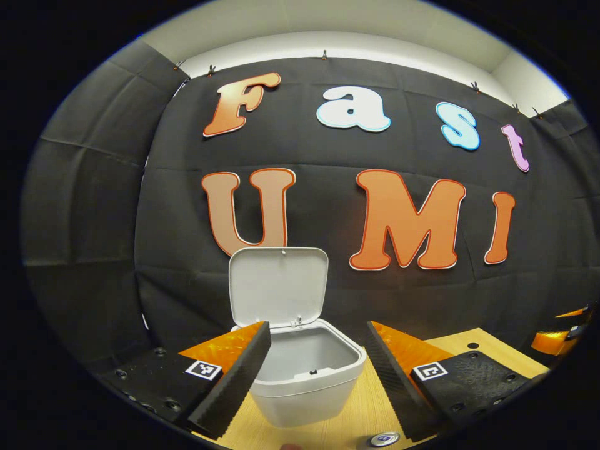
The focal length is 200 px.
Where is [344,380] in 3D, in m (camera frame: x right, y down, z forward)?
(0.064, 0.278, 0.219)

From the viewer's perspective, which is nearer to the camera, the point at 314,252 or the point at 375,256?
the point at 314,252

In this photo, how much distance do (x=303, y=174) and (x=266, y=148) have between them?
0.519ft

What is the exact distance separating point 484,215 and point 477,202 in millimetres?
67

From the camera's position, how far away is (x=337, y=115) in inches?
21.37

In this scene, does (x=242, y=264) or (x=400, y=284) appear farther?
(x=400, y=284)

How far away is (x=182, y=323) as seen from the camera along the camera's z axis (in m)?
0.630

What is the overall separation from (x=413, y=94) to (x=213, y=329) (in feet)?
4.280

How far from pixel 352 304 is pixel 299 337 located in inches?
9.23

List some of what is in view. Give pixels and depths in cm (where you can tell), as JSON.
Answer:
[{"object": "bin", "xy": [304, 380], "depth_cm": 20.1}, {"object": "can", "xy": [384, 439]}]

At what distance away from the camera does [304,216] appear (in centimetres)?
55.3

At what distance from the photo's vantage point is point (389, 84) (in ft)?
1.643

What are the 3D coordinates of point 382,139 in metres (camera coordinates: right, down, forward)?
(0.243, -0.297, 0.521)

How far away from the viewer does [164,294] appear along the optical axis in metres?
0.606

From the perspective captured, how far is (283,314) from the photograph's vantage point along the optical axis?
1.329 feet

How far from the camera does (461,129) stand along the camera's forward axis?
17.78 inches

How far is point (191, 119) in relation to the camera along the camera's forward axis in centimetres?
61.6
